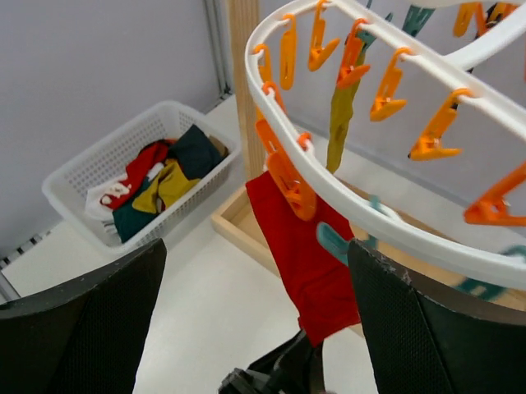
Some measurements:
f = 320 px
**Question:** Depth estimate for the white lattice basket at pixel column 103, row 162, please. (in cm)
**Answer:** About 70.8 centimeters

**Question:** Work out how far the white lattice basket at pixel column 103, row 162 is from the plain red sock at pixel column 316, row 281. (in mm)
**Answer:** About 622 millimeters

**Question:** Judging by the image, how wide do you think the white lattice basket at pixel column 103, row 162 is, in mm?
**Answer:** About 344 millimeters

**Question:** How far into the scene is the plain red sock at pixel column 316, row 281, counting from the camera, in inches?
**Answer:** About 9.9 inches

